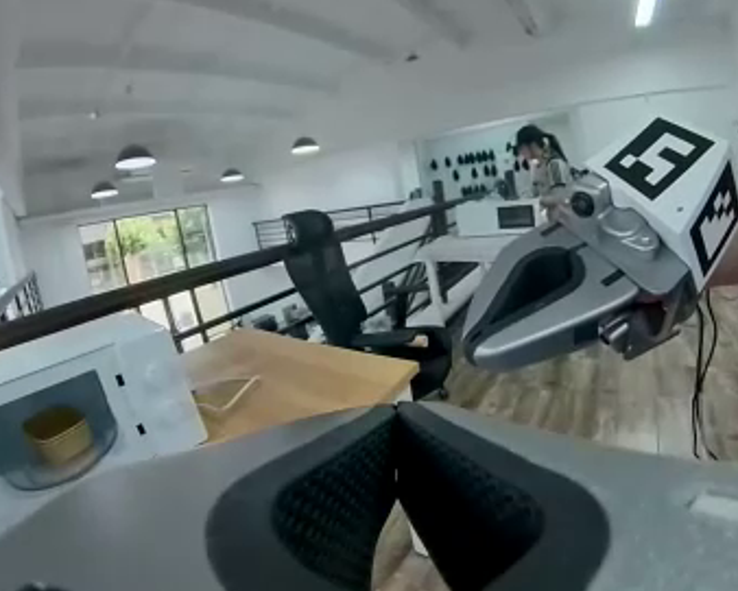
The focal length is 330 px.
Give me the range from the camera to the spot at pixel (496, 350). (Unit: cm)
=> Approximately 18.6 cm.
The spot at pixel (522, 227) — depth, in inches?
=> That's 83.1 in.
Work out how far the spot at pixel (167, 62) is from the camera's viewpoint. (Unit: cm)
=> Approximately 336.5 cm.
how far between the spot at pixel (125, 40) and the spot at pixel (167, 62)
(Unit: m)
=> Around 0.703 m.
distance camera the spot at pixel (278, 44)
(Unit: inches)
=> I'd estimate 146.1 in.
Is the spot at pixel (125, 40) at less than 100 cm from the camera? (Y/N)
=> N
